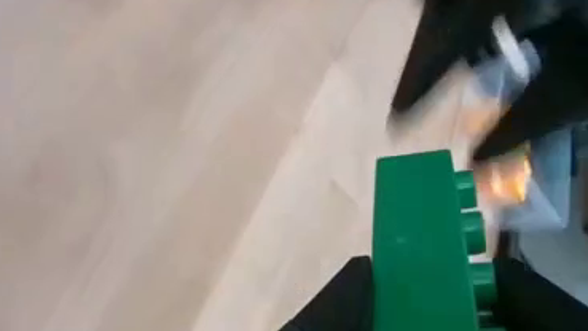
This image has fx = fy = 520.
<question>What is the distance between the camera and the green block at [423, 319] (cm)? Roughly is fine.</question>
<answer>9 centimetres</answer>
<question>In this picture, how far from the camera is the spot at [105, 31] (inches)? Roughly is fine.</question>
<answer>12 inches</answer>
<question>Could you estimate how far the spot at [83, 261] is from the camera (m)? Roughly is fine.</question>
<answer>0.27 metres</answer>
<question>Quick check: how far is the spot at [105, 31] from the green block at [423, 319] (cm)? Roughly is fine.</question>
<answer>27 centimetres</answer>
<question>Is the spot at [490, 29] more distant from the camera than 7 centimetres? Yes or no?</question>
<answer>yes</answer>
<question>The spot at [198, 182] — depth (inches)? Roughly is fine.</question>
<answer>13 inches</answer>
